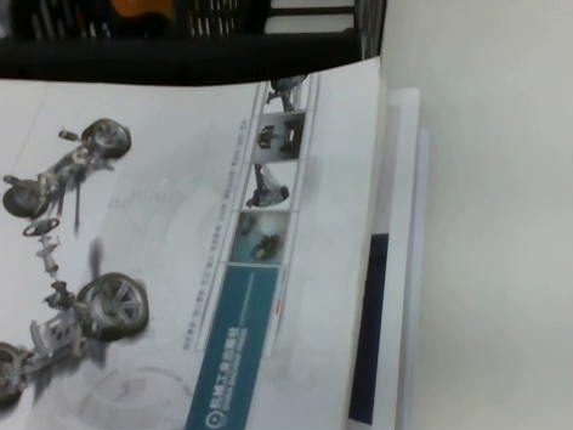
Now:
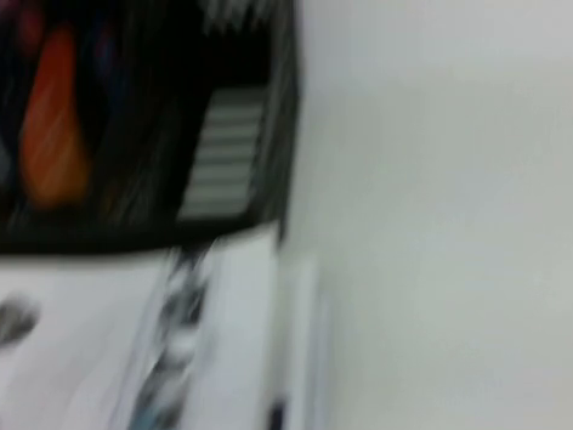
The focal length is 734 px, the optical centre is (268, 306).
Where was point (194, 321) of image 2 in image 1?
[295, 146]
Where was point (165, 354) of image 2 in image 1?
[265, 180]
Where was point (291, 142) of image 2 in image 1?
out of view
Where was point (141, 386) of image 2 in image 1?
[241, 213]
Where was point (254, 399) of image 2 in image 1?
[357, 228]
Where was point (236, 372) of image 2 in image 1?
[337, 201]
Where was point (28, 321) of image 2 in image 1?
[123, 140]
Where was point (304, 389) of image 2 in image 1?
[402, 221]
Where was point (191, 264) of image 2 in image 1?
[288, 85]
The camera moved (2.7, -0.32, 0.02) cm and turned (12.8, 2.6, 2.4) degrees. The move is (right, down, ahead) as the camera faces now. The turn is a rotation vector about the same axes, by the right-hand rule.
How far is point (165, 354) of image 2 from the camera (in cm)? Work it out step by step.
In image 1: (265, 180)
Lens distortion: small
With the camera's turn undone = (265, 180) rotated by (-12.8, -2.6, -2.4) degrees = (230, 346)
Parallax in x = 230 − 165 = 65 px
Pixels from centre = 230 − 268 = -38 px
Depth = (focal length × move right − pixels from centre × move ahead) / parallax = (734 × 2.7 − (-38) × 0.02) / 65 = (1981.8 − (-0.76)) / 65 = 1982.56 / 65 = 30.5 cm
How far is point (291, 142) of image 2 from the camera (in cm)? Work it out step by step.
In image 1: out of view, so can't triangulate
Depth by eye ≈ 52.4 cm
